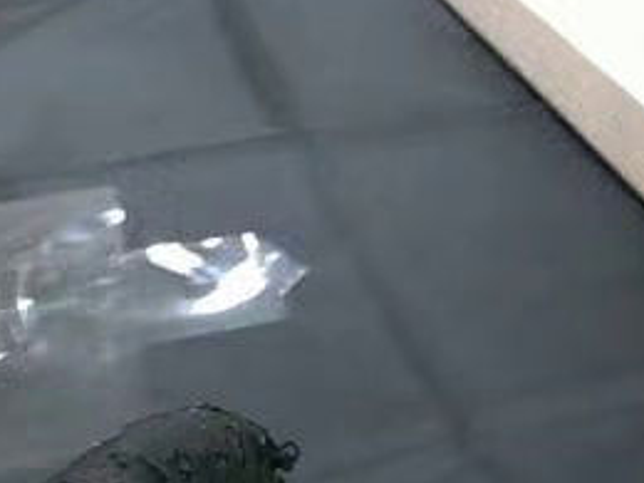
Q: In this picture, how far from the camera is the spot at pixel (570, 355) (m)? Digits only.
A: 0.291
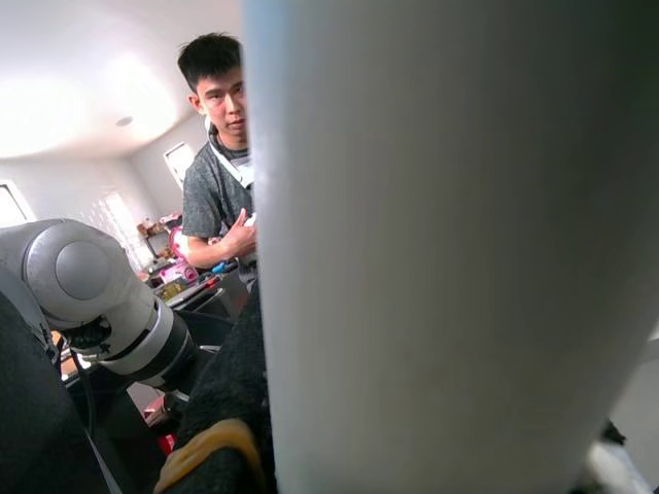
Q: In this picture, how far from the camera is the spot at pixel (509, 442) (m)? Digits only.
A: 0.058
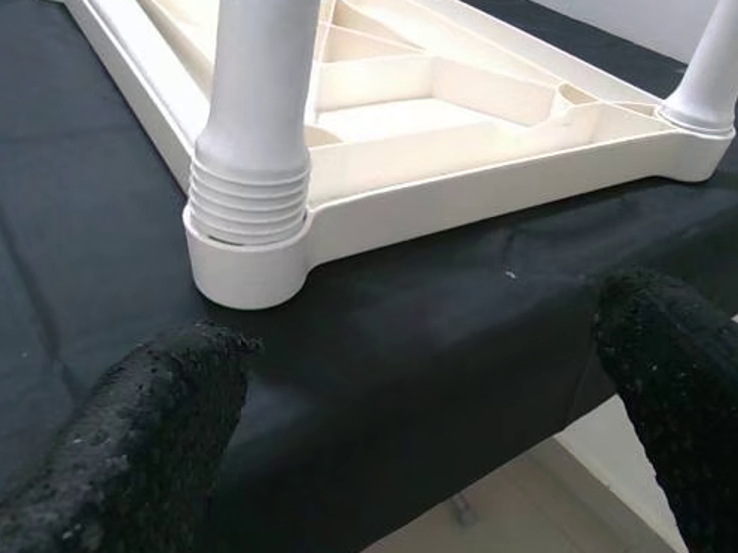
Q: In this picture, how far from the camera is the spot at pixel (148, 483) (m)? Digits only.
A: 0.066
